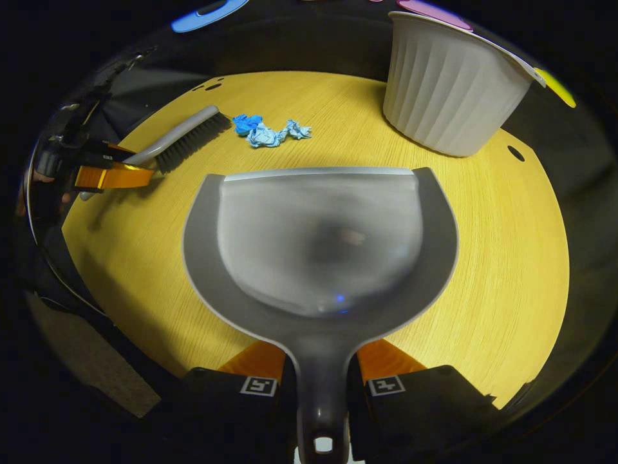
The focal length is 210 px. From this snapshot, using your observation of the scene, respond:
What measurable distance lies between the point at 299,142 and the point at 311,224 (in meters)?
0.157

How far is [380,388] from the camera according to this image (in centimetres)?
5.6

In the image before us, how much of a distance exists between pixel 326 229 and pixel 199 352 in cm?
19.3

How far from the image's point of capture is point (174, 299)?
0.181 m

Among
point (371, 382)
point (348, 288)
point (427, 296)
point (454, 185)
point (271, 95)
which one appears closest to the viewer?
point (371, 382)

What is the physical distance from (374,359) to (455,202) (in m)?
0.219

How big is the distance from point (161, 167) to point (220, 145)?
0.100 m

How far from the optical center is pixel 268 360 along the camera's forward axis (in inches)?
3.53

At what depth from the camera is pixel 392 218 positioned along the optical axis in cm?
16.0

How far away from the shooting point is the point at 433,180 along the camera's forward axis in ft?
0.472

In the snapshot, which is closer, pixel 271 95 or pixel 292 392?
pixel 292 392

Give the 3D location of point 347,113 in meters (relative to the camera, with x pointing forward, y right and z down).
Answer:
(0.276, 0.060, -0.216)

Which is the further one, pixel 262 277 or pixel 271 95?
pixel 271 95

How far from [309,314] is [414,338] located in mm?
104

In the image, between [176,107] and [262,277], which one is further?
[176,107]

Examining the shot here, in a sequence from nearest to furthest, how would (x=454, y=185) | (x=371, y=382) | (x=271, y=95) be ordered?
(x=371, y=382) < (x=454, y=185) < (x=271, y=95)

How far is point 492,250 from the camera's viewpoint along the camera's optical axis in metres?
0.170

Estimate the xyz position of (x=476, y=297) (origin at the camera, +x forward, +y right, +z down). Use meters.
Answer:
(0.152, 0.176, 0.077)

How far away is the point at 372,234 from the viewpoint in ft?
0.519

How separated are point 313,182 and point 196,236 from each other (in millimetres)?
109

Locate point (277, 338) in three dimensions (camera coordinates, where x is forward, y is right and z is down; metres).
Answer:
(0.108, -0.020, 0.072)

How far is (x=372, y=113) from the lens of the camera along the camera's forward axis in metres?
0.276

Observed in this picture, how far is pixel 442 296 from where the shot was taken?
16.0cm
